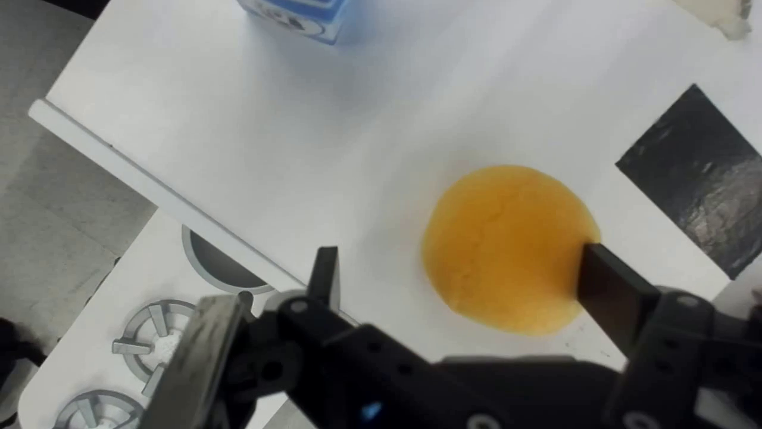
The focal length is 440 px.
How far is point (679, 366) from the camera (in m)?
0.09
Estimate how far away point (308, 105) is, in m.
0.19
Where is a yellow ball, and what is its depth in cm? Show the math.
Pixel: (506, 251)
Edge pixels: (487, 326), (530, 168)
Size in pixels = sqrt((530 - 487)**2 + (326 - 168)**2) = 164 px
Real size ~ 6.1 cm
Distance = focal length * real size / size in pixels = 440 * 6.1 / 164 = 16.4 cm
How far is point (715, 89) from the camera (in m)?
0.21
